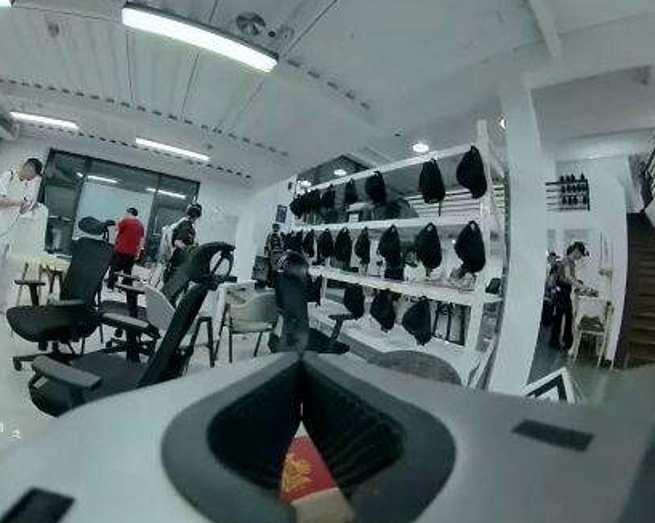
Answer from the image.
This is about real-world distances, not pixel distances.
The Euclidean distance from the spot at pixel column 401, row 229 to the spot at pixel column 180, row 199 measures 4.3 m.
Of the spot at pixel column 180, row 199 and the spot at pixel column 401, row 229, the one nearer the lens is the spot at pixel column 401, row 229.
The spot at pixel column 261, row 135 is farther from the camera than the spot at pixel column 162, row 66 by 1.6 m.
